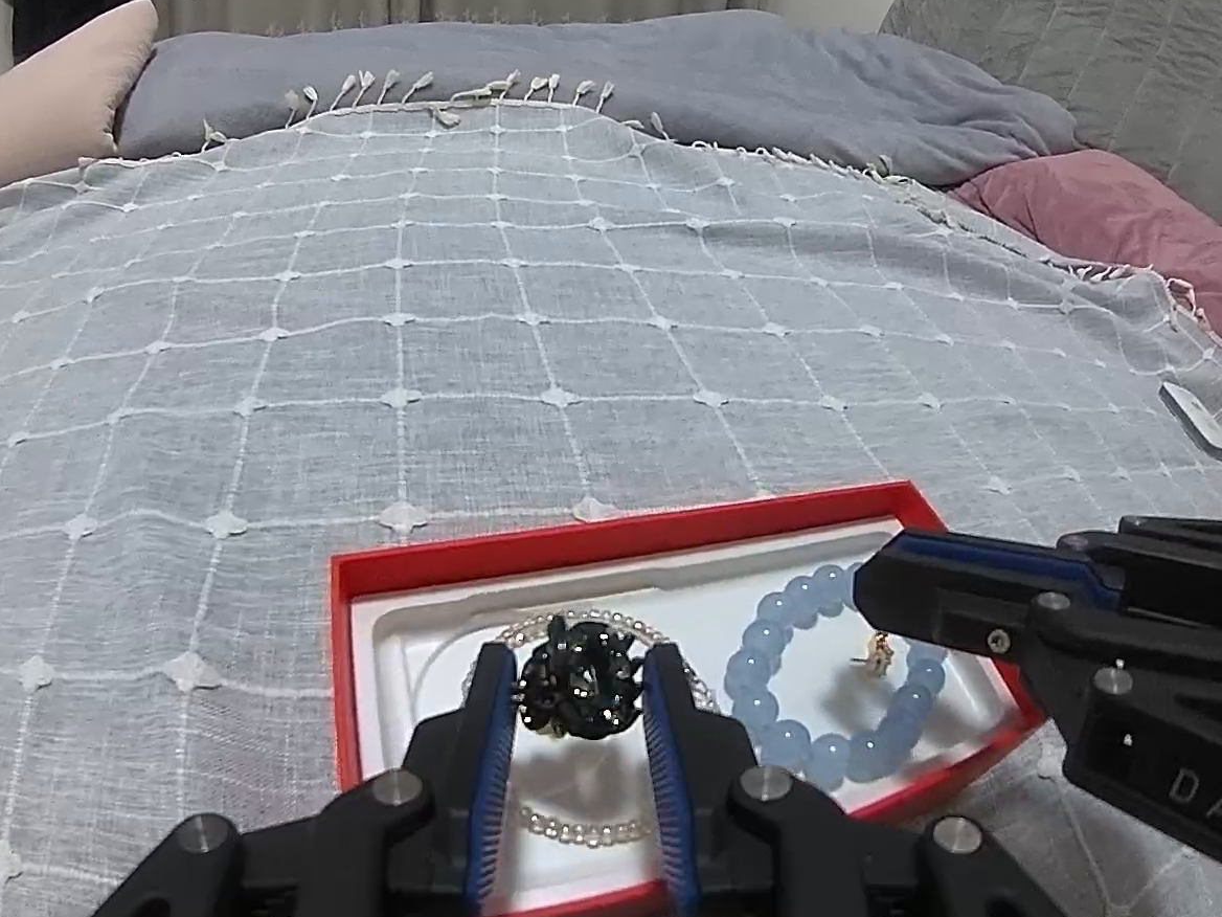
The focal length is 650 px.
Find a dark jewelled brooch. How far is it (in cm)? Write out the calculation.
Pixel: (580, 690)
Edge pixels: (575, 737), (590, 618)
Apparent size = √((590 - 575)² + (737 - 618)²) = 120 px
True size ≈ 2.3 cm
Distance from the camera = focal length × true size / apparent size = 650 × 2.3 / 120 = 12.5 cm
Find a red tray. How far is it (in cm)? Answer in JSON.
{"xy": [499, 557], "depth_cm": 16.3}
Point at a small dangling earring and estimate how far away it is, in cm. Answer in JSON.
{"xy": [878, 656], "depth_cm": 16.3}
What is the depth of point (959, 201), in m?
0.718
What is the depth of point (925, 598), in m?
0.123
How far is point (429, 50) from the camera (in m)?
0.692
